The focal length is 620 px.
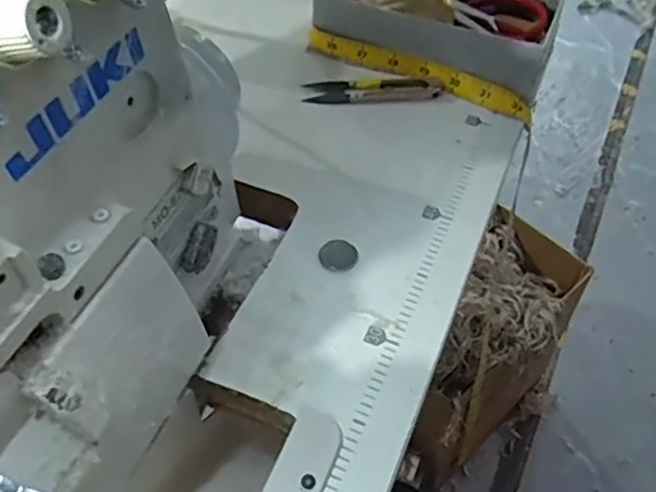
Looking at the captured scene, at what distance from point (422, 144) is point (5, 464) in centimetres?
31.7

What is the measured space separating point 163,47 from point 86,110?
0.053m

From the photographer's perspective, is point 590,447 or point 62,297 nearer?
point 62,297

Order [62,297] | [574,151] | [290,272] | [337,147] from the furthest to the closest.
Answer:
[574,151] → [337,147] → [290,272] → [62,297]

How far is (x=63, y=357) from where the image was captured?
0.232 metres

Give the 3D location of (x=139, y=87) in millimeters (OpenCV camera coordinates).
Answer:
(-79, -67, 262)

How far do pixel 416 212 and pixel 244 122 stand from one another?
0.139 meters

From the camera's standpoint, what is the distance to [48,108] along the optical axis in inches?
8.57

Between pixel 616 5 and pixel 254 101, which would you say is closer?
pixel 254 101

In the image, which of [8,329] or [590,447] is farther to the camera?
[590,447]

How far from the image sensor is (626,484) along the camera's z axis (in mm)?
1036

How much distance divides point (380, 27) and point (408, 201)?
15.5 cm

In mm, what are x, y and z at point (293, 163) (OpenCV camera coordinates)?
(-23, -55, 418)

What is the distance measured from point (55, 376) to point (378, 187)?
0.240 metres

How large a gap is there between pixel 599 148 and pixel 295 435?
1.455 meters

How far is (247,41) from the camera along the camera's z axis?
50.1 centimetres

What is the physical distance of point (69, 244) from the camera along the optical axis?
0.237 m

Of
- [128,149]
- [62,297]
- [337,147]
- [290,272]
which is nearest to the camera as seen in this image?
[62,297]

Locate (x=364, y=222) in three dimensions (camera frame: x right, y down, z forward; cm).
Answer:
(2.3, -1.4, 38.5)

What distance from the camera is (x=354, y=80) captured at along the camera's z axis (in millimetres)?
471

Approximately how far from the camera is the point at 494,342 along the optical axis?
0.781 metres

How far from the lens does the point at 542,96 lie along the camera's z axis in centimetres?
170.4

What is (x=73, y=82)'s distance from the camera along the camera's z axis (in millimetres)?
224
